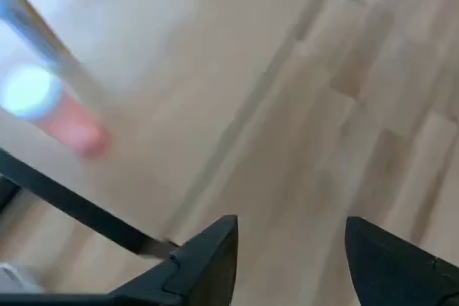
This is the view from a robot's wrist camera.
How far are the fingers' ends from the orange white-capped bottle @ (x=32, y=96)?
5.5 inches
